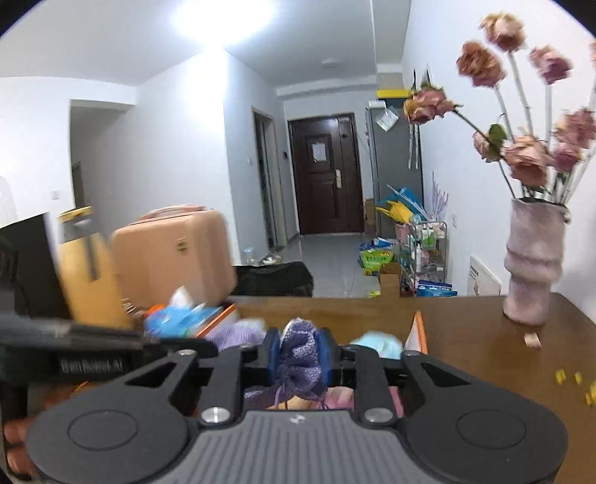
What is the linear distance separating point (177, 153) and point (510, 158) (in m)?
3.177

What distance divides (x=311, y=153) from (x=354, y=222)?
1410 millimetres

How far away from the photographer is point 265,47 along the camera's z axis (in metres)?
2.454

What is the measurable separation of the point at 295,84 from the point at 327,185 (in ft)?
6.177

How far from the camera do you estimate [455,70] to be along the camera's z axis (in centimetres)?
103.7

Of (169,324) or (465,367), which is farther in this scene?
(169,324)

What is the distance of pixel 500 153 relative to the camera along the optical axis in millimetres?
332

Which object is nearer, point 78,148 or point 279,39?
point 279,39

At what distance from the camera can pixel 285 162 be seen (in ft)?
14.559

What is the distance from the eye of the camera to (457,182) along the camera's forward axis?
1474 mm

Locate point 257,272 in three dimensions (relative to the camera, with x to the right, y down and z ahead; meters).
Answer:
(-0.197, 0.016, 1.301)

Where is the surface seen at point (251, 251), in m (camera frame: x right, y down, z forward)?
(-0.551, -0.204, 3.231)

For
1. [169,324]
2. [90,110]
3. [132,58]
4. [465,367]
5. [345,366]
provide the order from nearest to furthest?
[345,366] < [465,367] < [169,324] < [132,58] < [90,110]

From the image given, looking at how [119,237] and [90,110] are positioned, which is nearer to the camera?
[119,237]

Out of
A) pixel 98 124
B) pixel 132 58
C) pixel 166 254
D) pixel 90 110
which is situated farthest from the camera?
pixel 98 124

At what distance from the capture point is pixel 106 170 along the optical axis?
3074mm

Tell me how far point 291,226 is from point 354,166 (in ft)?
4.914

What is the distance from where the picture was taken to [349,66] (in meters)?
3.191

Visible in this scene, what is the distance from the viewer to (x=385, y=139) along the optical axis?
8.535 ft

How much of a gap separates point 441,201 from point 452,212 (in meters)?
0.292

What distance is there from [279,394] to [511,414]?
0.110 metres

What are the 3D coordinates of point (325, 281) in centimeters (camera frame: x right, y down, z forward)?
(27.4, 12.7, 283.7)

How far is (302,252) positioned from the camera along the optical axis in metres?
3.999
